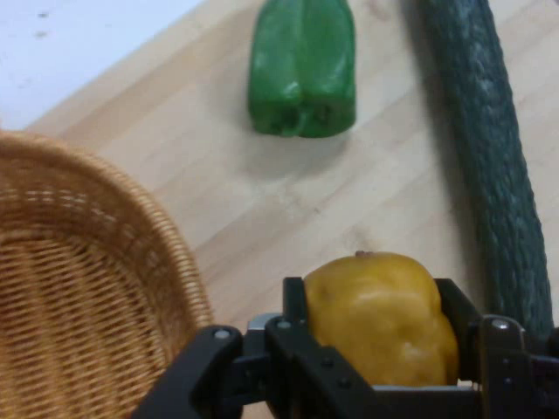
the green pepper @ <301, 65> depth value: 0.285 m.
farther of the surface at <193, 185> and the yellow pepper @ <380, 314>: The surface at <193, 185>.
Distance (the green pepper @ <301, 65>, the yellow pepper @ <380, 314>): 0.176 m.
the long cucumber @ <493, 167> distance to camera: 0.309 m.
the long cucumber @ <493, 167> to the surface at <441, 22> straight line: 0.097 m.
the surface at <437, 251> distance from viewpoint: 0.326 m.
